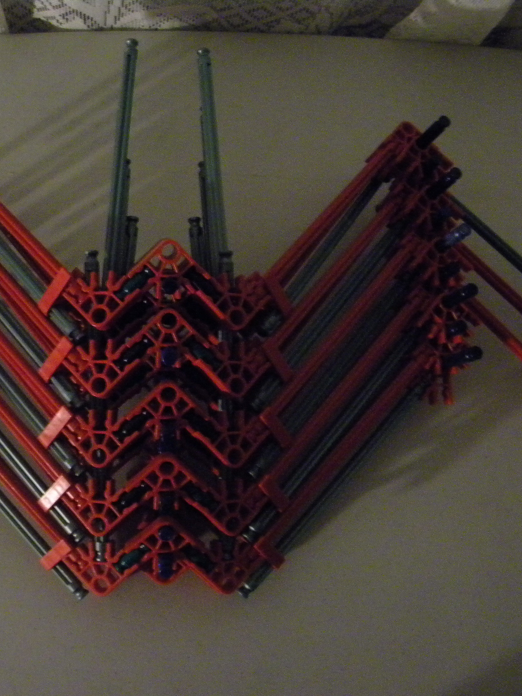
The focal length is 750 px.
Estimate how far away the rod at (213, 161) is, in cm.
33.6
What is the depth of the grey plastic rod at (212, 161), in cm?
33.6
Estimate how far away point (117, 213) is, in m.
0.331
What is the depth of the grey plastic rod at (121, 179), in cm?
33.4
